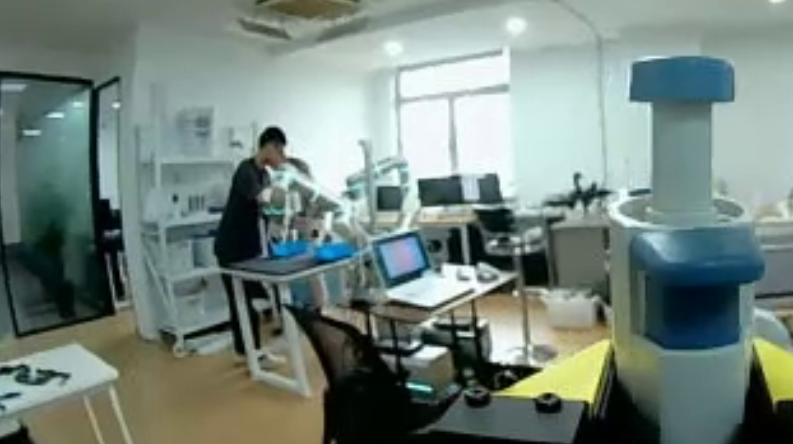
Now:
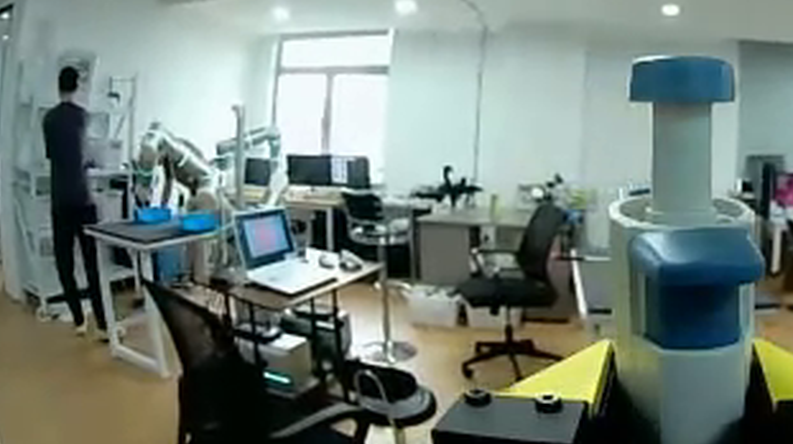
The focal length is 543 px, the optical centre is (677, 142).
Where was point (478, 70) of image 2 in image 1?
[597, 76]
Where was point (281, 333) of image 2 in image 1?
[423, 345]
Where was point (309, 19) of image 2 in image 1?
[423, 49]
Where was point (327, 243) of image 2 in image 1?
[464, 258]
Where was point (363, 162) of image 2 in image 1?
[493, 178]
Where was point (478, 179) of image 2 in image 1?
[608, 183]
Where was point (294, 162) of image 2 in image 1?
[425, 185]
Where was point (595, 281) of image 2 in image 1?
hidden
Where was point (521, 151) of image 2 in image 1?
[648, 151]
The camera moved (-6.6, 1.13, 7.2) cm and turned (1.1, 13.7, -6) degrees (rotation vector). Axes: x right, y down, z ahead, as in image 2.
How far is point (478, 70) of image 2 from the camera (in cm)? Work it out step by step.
In image 1: (597, 76)
Lens distortion: too large to triangulate
Estimated depth ~ 514.1 cm
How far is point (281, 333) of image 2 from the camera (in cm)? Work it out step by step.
In image 1: (423, 345)
Lens distortion: too large to triangulate
Estimated depth ~ 202.6 cm
